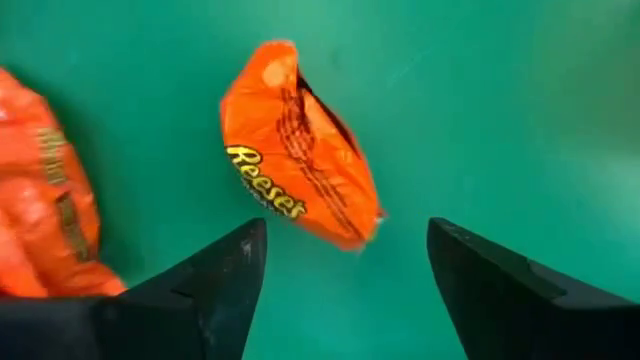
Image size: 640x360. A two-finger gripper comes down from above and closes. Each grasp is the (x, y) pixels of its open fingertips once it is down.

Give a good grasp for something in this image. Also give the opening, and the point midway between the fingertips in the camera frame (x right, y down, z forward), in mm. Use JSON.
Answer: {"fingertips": [[222, 203], [362, 104]], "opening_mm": 60, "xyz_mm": [-9, -9, 115]}

